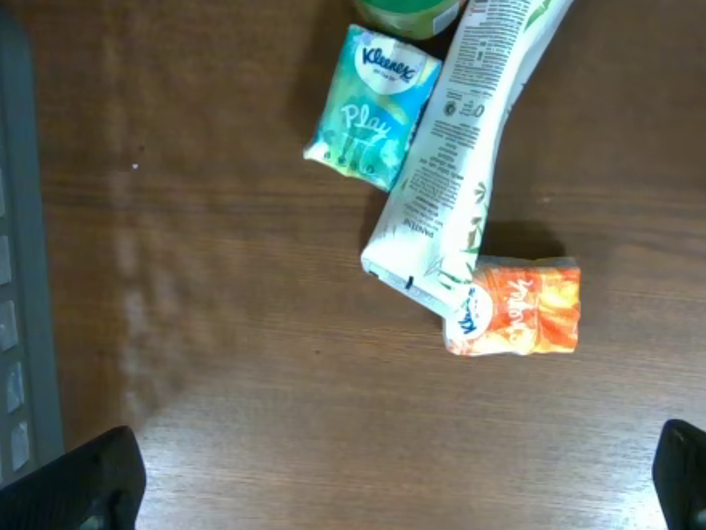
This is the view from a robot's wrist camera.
Operator: Camera-to-point at 103,336 range? Use cm. Leave out the unit.
Robot: 36
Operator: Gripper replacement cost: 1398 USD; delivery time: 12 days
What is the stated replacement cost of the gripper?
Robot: The stated replacement cost of the gripper is 1398 USD.
Operator: the depth at the point at 178,509? Use cm. Leave out the unit.
Robot: 37
Operator: Range to the point at 398,476? Use cm. Leave out the unit.
Robot: 34
Operator: For this image, determine the depth of the orange packet at 519,307. Use cm. Leave out the unit.
Robot: 28
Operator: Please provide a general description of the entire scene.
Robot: The photograph looks down on a brown wood-grain surface on which a tube and two small tissue packs lie close together, with part of a green round item at the top edge. Part of a grey plastic item with rectangular openings is visible along the left side. Two black gripper fingers appear in the lower corners.
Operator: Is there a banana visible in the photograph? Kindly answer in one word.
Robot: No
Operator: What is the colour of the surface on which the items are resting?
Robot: Brown
